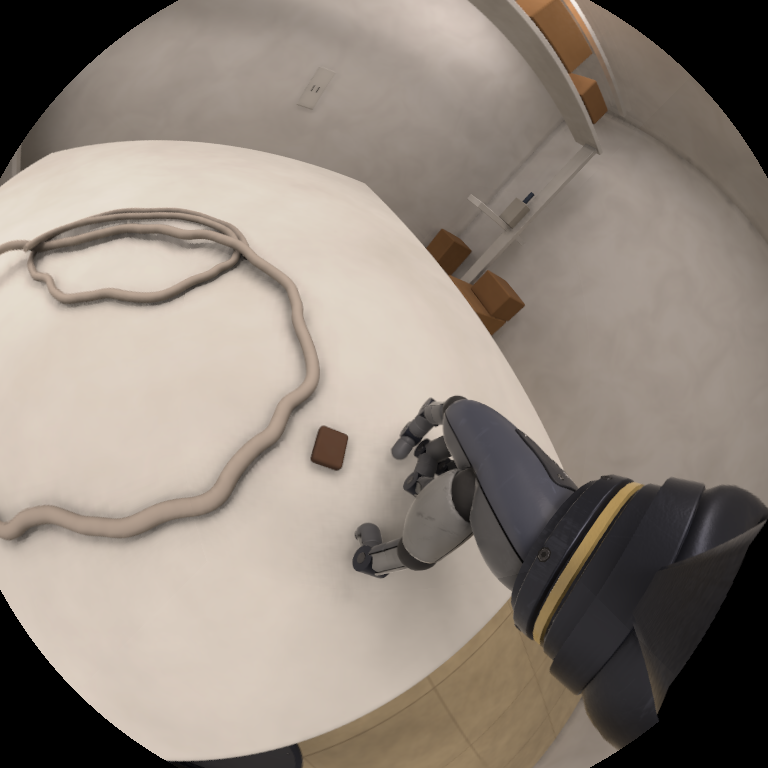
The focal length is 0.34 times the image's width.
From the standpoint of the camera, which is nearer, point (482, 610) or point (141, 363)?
point (141, 363)

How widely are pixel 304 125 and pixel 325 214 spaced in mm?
1600

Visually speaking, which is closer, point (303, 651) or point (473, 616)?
point (303, 651)

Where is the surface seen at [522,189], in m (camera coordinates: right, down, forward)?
(1.372, -1.926, 1.840)

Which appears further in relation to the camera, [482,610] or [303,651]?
[482,610]

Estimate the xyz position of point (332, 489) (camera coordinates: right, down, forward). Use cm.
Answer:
(-3.7, 7.7, 17.8)

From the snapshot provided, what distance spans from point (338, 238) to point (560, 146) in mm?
2903

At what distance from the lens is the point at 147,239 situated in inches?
7.47

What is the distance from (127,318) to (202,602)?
0.225 m

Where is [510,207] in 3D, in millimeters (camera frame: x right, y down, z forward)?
(952, -1328, 1503)

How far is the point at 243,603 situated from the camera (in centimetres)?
10.1

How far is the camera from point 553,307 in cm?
183.7

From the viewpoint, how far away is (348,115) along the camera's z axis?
1122 millimetres

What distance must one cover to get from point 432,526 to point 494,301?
6.350ft

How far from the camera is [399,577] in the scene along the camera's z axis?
0.525 ft

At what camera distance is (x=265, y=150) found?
3.807 feet

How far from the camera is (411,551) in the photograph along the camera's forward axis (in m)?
0.100

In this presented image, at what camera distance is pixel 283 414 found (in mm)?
177

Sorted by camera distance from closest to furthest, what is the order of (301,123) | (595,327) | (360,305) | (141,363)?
(141,363)
(360,305)
(301,123)
(595,327)

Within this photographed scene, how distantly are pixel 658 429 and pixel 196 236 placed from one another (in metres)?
2.477

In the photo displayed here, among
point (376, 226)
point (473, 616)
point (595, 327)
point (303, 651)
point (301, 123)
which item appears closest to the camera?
point (303, 651)

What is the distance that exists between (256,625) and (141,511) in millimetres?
95

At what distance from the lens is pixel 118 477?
0.096 meters
